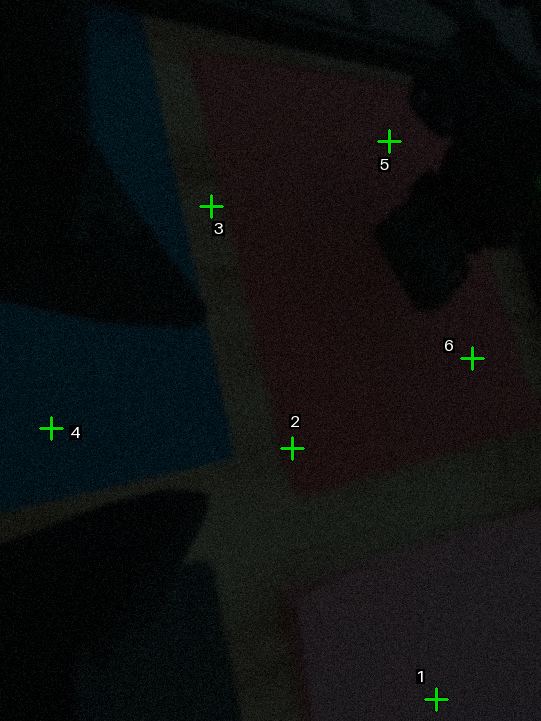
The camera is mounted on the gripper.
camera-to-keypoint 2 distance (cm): 29
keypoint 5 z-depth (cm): 40
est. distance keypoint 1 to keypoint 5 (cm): 40
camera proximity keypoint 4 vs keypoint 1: keypoint 4
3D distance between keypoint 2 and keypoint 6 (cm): 18
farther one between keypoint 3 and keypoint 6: keypoint 6
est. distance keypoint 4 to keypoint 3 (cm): 17
